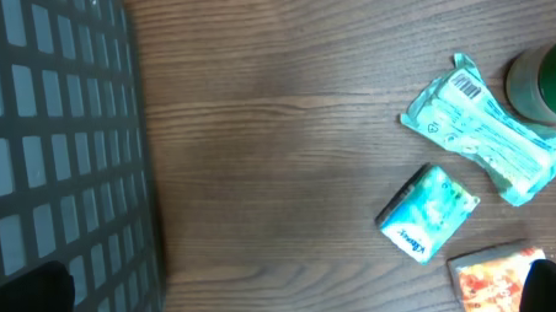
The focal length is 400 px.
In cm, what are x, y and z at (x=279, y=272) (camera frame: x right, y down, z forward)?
(0.2, 11.3, 39.3)

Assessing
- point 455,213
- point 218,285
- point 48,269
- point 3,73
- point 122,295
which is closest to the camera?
point 48,269

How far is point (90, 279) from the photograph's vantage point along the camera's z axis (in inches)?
3.60

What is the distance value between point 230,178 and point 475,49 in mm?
253

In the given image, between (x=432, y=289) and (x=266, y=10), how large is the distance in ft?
0.996

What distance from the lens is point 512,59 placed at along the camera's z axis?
343mm

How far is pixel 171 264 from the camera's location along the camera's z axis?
1.335 ft

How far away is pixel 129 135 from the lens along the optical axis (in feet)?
1.095

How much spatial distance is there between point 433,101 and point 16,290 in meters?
0.328

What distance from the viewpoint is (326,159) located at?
0.374 meters

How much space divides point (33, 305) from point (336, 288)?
13.50 inches

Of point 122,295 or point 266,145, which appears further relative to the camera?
point 266,145

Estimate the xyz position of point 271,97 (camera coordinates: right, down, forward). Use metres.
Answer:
(-0.006, -0.055, 0.375)

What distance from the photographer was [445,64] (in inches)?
13.82

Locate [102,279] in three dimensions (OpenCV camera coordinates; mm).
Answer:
(-42, 29, 96)

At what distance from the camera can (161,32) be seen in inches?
15.08

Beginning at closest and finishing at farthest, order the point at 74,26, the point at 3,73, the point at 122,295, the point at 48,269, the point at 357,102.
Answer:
1. the point at 48,269
2. the point at 3,73
3. the point at 74,26
4. the point at 122,295
5. the point at 357,102

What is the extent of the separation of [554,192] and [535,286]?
0.327 meters

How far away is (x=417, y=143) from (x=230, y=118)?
0.575ft

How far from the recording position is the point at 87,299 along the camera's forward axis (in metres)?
0.092

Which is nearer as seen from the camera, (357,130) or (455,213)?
(455,213)

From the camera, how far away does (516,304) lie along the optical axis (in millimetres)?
334

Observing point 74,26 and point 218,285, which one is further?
point 218,285
